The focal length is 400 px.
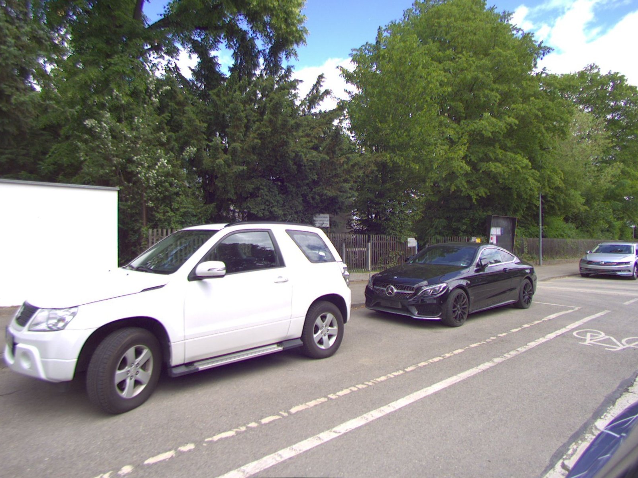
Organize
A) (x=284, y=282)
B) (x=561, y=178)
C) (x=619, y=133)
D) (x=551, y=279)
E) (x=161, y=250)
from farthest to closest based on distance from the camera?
(x=619, y=133)
(x=561, y=178)
(x=551, y=279)
(x=161, y=250)
(x=284, y=282)

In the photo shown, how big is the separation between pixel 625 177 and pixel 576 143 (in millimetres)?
4709

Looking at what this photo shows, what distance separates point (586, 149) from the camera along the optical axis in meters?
35.4

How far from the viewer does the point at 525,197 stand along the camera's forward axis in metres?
20.2

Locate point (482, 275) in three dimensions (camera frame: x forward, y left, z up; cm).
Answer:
(746, -299, -64)

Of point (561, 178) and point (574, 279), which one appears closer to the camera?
point (574, 279)

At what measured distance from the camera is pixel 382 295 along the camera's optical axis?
23.9 ft

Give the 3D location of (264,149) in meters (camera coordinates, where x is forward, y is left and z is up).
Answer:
(9.70, 1.35, 2.12)

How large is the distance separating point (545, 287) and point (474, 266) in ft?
21.6

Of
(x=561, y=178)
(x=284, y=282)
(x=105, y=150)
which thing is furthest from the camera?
(x=561, y=178)

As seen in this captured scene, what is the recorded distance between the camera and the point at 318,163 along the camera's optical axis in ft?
33.6

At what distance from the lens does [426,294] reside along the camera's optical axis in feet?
22.5

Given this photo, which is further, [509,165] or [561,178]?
[561,178]

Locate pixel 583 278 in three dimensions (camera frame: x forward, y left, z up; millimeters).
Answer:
(15502, -9912, -1434)

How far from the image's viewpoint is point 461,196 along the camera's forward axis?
761 inches

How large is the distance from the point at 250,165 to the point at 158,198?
2.52m

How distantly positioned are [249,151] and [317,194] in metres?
2.47

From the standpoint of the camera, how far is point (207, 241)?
13.4 feet

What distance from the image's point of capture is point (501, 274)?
7.98m

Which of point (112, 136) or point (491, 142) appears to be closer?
point (112, 136)

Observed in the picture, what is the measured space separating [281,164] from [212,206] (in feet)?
6.73

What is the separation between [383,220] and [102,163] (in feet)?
29.1

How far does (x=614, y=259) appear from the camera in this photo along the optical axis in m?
16.3
